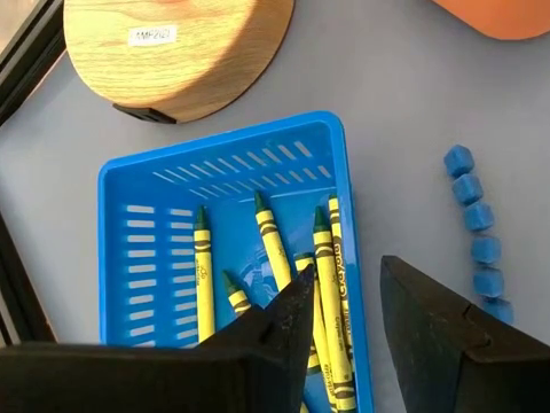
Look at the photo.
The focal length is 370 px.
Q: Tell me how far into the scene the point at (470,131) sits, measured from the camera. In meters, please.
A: 0.157 meters, roughly.
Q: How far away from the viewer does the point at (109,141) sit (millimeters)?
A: Maybe 253 millimeters.
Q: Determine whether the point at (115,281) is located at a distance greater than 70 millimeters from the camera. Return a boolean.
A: true
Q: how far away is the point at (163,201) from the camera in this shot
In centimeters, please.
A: About 19.2 centimeters from the camera.
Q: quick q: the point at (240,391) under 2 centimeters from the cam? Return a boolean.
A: false
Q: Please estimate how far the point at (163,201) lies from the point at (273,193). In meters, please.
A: Just about 0.055 meters.
